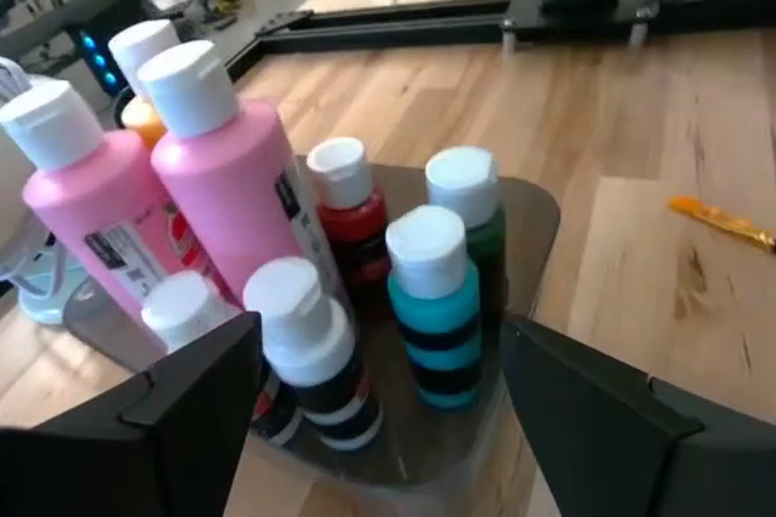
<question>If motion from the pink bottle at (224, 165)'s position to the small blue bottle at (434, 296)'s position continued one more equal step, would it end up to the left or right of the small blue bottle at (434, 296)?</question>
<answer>right</answer>
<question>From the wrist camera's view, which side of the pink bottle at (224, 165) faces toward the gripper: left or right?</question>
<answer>right</answer>
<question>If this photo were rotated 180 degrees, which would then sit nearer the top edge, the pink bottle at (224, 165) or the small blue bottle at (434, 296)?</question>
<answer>the small blue bottle</answer>
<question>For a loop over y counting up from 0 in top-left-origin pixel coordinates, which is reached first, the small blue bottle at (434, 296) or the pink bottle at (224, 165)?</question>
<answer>the pink bottle</answer>
